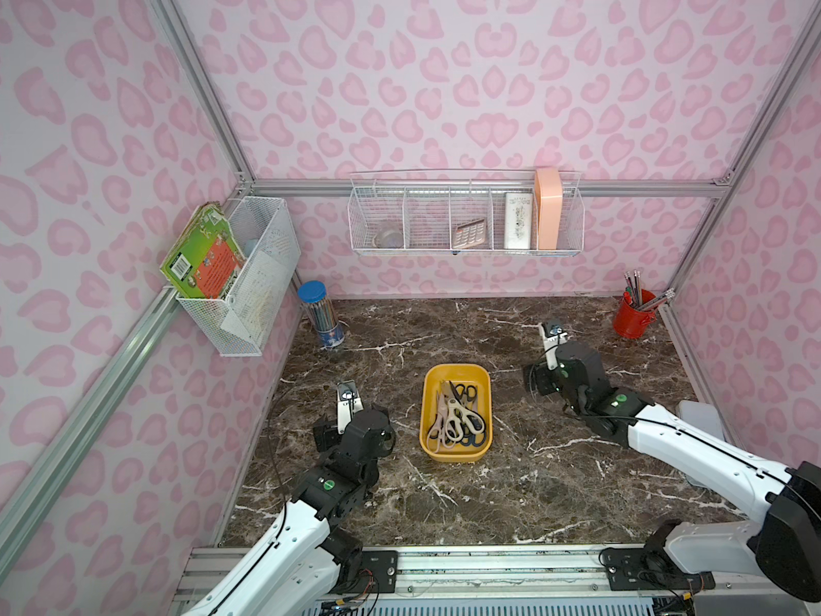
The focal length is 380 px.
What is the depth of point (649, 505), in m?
0.83
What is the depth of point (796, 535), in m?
0.39
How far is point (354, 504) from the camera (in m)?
0.58
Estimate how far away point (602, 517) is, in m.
0.81
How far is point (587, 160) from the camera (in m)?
0.94
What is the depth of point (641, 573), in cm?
74.2
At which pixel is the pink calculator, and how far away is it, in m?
(469, 234), 0.960 m
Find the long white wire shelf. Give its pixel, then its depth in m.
(425, 213), 1.021 m
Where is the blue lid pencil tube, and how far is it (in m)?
(331, 332), 1.081 m
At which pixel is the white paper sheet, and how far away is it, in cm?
(253, 307), 83.9 cm
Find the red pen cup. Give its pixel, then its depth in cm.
(635, 321), 108.5 cm
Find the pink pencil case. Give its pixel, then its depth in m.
(549, 180), 0.836 m
